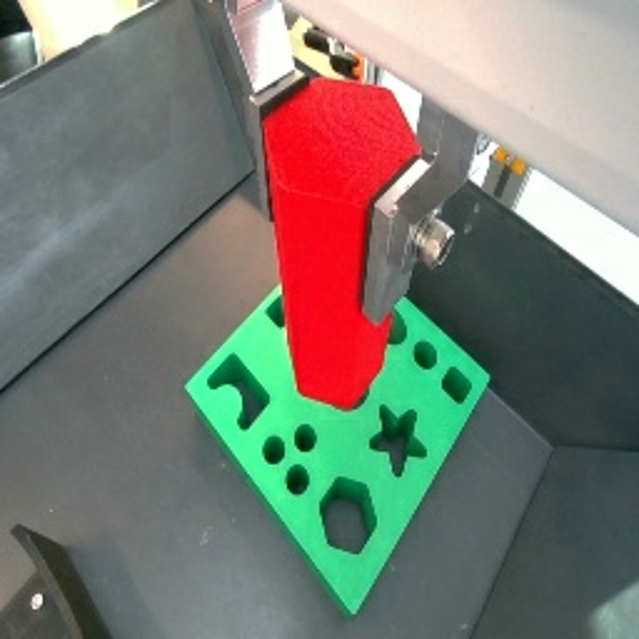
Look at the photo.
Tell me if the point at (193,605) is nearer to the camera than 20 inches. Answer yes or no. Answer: Yes.
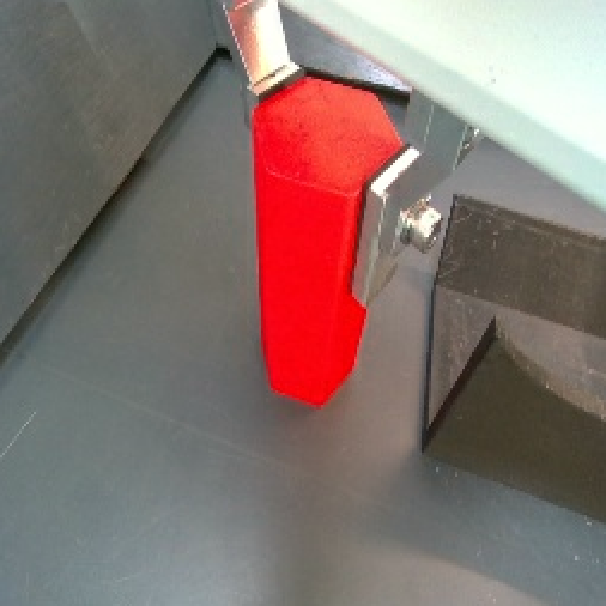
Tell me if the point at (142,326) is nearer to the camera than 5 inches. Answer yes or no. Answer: No.
